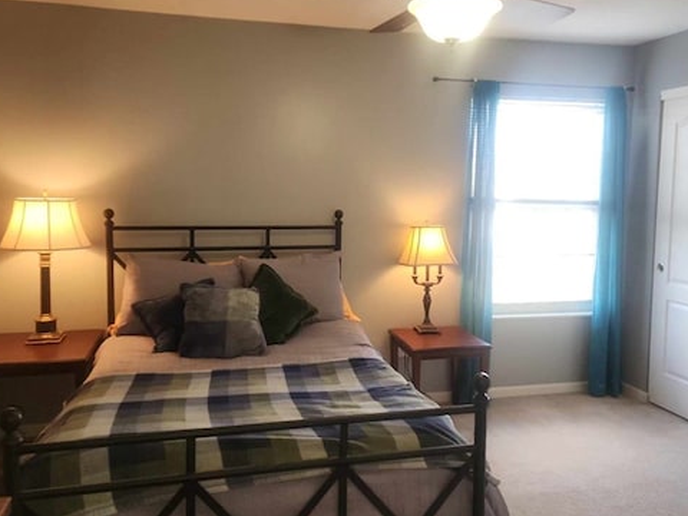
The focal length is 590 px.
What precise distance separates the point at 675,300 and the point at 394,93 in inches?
91.0

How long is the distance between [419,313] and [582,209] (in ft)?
4.67

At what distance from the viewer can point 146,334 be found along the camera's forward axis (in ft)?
10.1

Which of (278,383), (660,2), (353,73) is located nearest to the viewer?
(278,383)

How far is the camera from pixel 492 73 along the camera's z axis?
3.95m

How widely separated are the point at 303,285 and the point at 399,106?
1387 mm

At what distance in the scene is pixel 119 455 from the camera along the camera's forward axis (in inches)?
67.4

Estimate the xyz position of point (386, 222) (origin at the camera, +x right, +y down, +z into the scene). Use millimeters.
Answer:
(281, -235, 3900)

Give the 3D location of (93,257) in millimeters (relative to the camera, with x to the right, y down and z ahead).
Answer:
(-1494, -6, 3514)

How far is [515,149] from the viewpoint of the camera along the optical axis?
410cm

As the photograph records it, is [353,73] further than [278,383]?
Yes

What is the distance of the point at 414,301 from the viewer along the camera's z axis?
4007mm

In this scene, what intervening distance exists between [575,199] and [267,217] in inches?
87.0

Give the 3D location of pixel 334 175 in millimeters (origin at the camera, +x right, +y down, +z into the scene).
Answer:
(-61, -536, 3798)

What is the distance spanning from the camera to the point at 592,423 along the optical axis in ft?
12.4

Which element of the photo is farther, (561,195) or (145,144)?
(561,195)

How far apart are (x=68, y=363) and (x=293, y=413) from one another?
1.50m

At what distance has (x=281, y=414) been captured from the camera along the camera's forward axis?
6.67 ft

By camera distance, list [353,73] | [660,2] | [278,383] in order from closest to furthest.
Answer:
[278,383], [660,2], [353,73]

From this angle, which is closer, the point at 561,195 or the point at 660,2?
the point at 660,2

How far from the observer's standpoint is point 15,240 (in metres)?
3.04

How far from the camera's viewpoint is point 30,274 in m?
3.43

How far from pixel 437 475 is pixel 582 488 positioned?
1.50 metres
